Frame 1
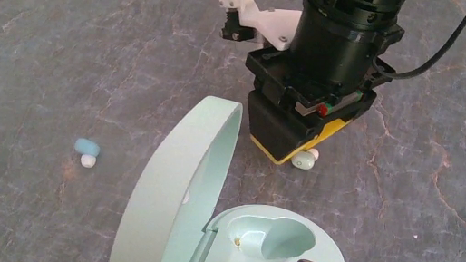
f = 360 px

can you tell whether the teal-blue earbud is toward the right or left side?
left
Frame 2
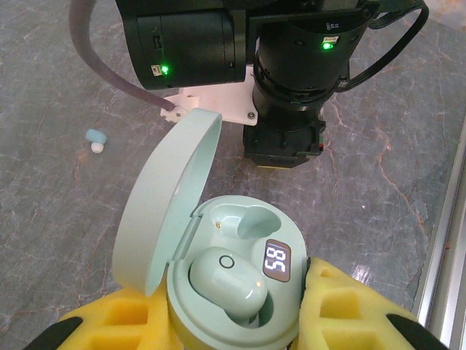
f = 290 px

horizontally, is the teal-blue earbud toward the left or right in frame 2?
left
